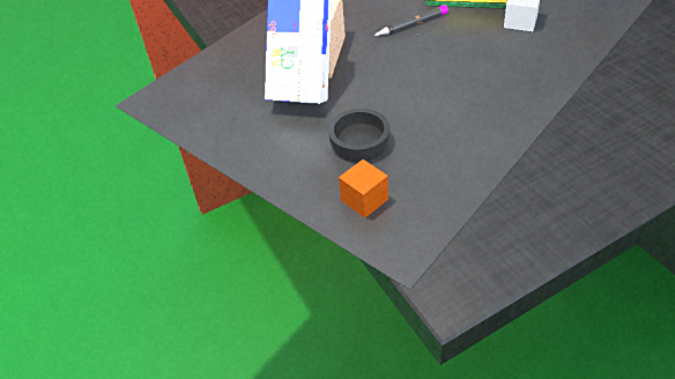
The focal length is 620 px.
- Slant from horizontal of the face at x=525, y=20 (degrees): 90°
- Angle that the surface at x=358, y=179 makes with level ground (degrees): 0°
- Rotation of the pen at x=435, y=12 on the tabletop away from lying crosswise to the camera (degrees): 28°
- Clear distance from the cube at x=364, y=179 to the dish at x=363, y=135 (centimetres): 2 centimeters
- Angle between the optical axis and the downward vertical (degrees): 43°
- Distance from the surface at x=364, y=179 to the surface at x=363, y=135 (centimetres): 8 centimeters
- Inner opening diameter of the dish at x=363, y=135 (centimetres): 4 centimeters
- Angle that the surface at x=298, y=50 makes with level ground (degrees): 56°
